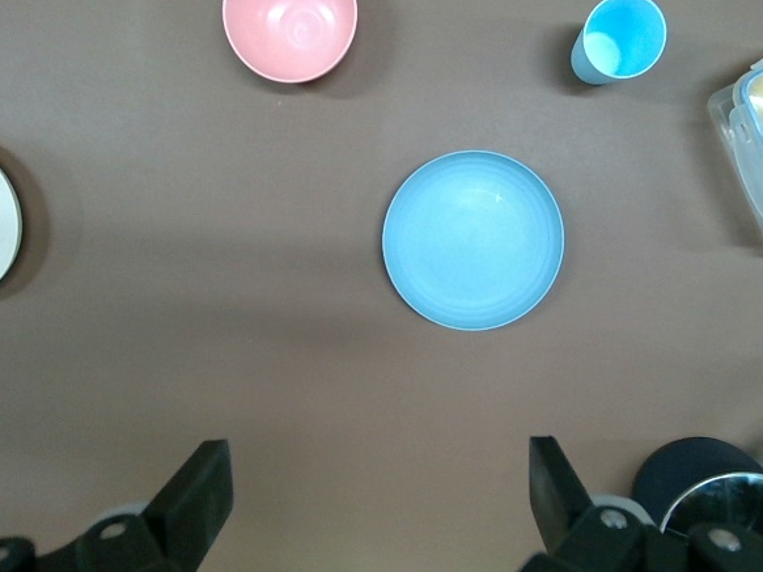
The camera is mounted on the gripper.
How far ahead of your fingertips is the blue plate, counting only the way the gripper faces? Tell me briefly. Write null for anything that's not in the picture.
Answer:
To be level with the blue plate, the gripper must still advance 0.422 m.
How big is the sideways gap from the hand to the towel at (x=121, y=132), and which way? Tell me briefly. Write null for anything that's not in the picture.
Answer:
null
